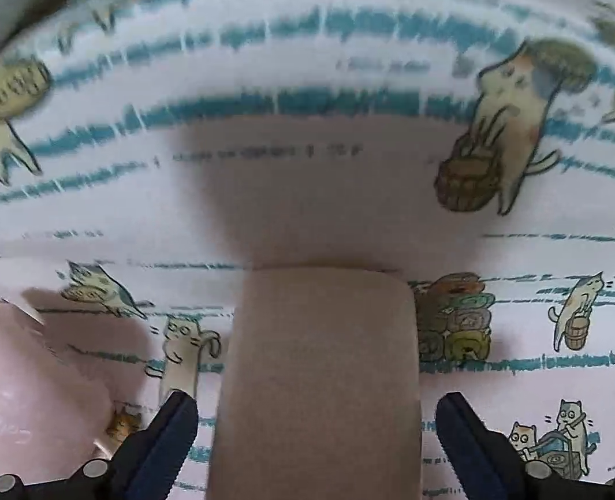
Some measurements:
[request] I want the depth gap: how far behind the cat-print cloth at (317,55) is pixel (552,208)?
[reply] 3.0 cm
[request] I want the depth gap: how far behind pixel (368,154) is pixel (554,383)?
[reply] 6.1 cm
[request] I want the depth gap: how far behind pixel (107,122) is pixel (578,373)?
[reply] 7.3 cm
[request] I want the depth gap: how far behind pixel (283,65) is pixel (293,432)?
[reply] 2.2 cm
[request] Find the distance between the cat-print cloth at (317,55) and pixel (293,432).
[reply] 9.0 cm
